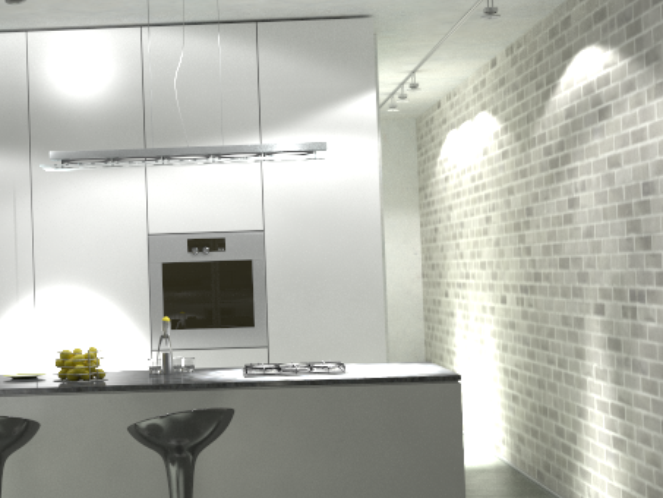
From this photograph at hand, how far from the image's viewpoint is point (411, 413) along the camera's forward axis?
596cm

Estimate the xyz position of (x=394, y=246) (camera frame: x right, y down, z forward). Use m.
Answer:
(0.64, -0.02, 13.63)

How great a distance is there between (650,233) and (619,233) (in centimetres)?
48

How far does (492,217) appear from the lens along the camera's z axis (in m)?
10.1

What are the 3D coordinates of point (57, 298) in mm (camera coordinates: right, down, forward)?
(-1646, 297, 7708)

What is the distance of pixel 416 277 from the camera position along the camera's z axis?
13.6 metres

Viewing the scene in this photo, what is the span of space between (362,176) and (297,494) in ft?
8.28

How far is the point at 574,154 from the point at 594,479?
6.09 ft

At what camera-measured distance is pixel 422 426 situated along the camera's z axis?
5964mm

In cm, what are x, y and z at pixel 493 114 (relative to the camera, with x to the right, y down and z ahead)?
(120, -100, 988)

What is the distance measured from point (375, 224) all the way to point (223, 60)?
1.35 metres

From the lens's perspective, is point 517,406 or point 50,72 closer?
point 50,72

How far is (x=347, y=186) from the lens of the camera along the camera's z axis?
787 centimetres

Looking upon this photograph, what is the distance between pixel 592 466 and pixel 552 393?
0.89m

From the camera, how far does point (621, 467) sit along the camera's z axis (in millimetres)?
7083

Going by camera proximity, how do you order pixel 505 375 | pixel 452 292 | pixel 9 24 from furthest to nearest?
pixel 452 292
pixel 505 375
pixel 9 24

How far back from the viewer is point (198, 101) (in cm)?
780

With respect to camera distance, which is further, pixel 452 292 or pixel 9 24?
pixel 452 292

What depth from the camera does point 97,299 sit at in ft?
25.3

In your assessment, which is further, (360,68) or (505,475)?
(505,475)

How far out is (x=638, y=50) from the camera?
6535 millimetres

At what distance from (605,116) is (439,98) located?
5060 millimetres

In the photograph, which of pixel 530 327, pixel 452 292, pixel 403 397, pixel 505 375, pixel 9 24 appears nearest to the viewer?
pixel 403 397
